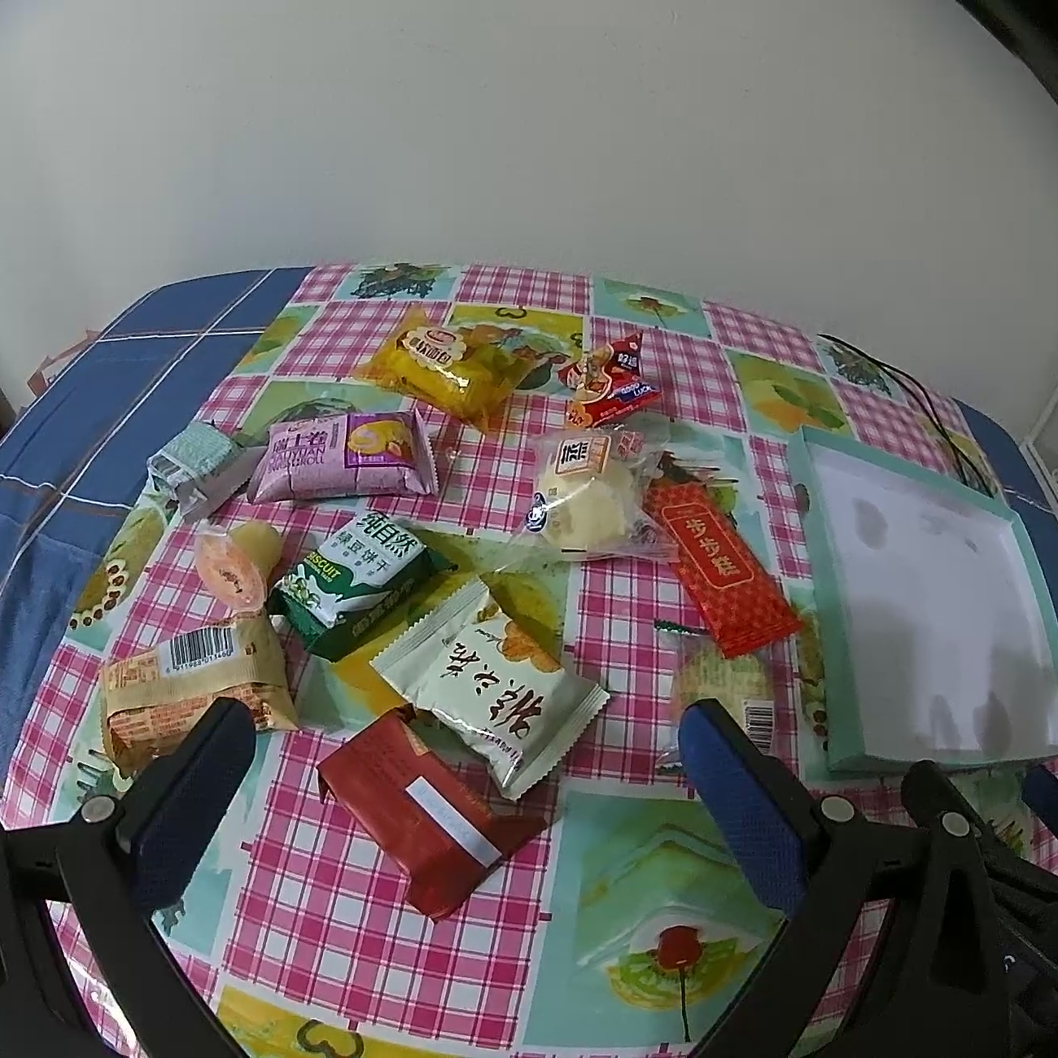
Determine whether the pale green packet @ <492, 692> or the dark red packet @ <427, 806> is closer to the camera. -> the dark red packet
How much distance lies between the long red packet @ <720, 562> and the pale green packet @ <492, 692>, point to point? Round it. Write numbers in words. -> fourteen centimetres
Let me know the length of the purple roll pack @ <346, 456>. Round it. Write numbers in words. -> ten centimetres
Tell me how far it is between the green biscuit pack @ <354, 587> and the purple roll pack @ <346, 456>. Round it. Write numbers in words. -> eight centimetres
